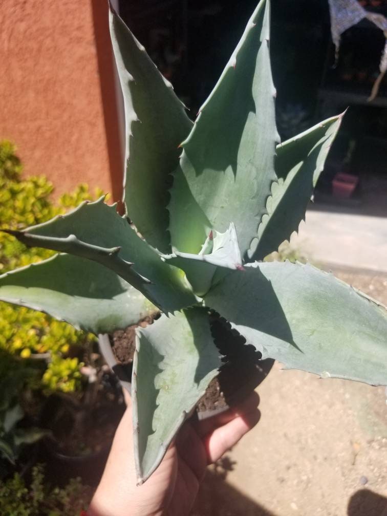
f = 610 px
(1) Say the depth of the blue-green agave leaf at (147, 134).
Solution: 522 millimeters.
